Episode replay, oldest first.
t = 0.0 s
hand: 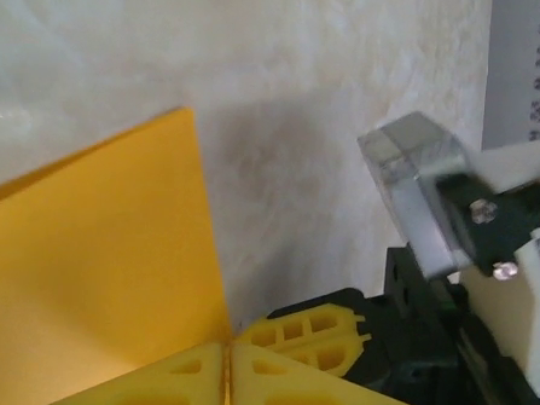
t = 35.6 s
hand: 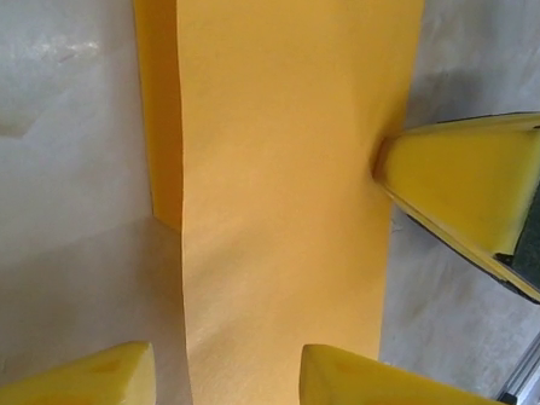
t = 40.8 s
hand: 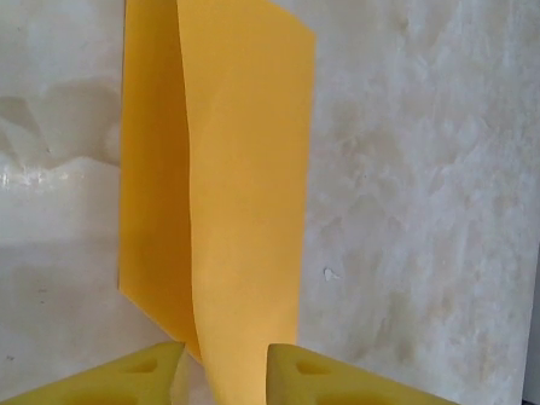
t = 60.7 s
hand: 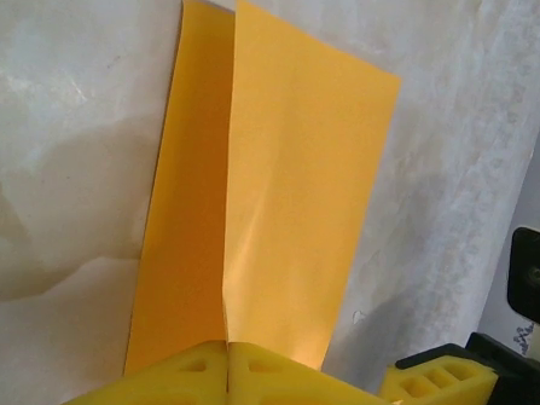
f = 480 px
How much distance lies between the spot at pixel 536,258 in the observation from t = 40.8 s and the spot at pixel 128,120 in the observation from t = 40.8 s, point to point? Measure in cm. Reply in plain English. Around 62.4 cm, point to point.
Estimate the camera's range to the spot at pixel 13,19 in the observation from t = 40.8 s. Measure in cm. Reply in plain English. That's 12.3 cm.
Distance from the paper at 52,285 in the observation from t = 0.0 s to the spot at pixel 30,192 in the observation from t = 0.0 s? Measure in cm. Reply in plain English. Estimated: 2.6 cm.
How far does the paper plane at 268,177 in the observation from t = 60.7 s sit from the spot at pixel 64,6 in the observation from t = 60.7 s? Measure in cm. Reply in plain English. About 6.2 cm, straight-line.
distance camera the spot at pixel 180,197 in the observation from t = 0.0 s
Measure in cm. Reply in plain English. It's roughly 15.8 cm from the lens.
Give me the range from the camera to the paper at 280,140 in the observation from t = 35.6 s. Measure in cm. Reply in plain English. Roughly 11.3 cm.
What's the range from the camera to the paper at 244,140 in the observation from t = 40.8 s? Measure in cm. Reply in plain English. Around 18.2 cm.
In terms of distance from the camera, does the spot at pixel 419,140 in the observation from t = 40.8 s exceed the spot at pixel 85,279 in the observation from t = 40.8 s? yes
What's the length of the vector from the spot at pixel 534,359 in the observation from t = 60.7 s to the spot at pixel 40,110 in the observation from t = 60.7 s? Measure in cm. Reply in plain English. 23.0 cm
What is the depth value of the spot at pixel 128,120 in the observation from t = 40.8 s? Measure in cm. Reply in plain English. Estimated at 15.3 cm.
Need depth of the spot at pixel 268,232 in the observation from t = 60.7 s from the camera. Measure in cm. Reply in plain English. Depth: 12.2 cm.
